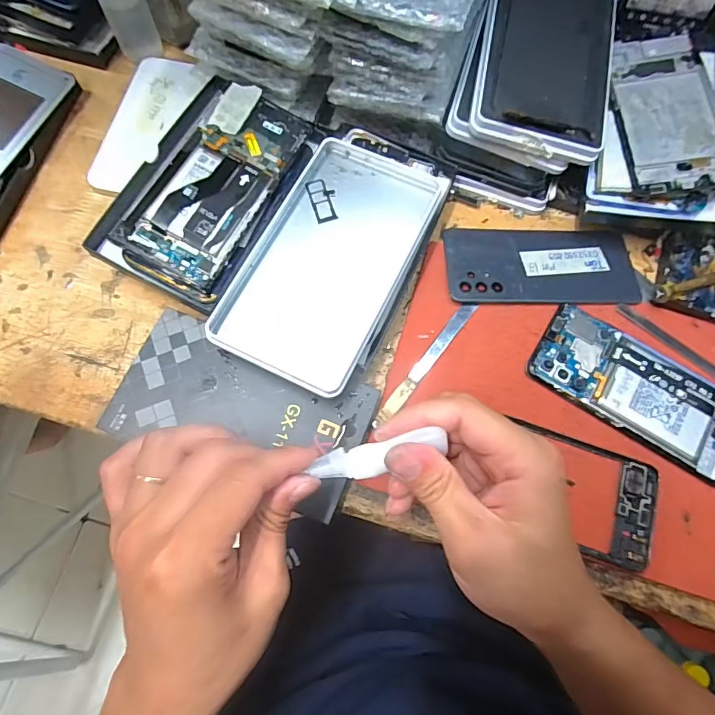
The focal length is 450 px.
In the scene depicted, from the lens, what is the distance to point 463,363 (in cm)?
34.1

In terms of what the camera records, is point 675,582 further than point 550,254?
No

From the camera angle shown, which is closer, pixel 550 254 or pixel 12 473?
pixel 550 254

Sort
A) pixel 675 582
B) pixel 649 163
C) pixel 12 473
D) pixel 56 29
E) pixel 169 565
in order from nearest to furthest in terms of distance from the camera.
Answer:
pixel 169 565 < pixel 675 582 < pixel 649 163 < pixel 56 29 < pixel 12 473

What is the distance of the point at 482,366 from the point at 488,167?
16.6 cm

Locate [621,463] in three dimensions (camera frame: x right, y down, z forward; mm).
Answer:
(186, 75, 320)

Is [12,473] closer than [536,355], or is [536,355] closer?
[536,355]

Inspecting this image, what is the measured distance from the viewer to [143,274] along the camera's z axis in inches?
12.48

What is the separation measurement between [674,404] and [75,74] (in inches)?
21.58

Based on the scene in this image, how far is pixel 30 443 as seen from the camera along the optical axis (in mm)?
599

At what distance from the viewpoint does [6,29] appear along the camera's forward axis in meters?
0.395

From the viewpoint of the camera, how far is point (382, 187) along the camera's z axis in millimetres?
347

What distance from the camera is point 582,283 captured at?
36.5cm

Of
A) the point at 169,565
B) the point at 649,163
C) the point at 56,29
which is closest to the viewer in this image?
the point at 169,565

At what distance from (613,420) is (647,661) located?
0.504ft

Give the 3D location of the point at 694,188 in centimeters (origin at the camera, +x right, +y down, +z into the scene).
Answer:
(24.4, -12.3, 33.0)

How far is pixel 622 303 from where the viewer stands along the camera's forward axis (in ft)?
1.185

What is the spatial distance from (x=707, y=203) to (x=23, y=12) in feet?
1.901

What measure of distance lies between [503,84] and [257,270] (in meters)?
0.231

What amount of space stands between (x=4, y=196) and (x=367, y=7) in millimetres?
299

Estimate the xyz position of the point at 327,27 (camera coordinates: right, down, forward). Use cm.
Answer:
(-2.0, -22.3, 30.7)

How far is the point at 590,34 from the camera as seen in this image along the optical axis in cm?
35.5

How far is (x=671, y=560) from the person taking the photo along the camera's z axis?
302 mm
